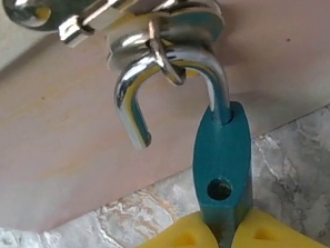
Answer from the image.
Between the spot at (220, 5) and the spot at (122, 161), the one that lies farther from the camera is the spot at (122, 161).
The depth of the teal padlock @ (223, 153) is 9 cm.
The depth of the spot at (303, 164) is 11 cm.
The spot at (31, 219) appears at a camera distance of 16 cm.
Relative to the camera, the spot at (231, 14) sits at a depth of 8 cm.
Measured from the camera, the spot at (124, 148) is 12 cm away.
